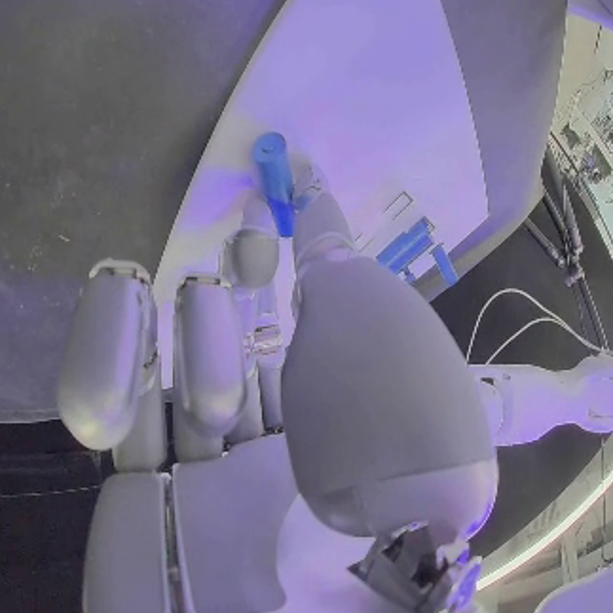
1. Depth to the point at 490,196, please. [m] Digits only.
0.270
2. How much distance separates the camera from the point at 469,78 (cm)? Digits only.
11.1
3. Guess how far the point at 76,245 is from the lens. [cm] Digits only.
9.7
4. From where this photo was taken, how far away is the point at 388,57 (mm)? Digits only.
88
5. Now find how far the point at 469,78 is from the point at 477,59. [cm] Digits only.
1.1
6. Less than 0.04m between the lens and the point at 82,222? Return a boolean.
false
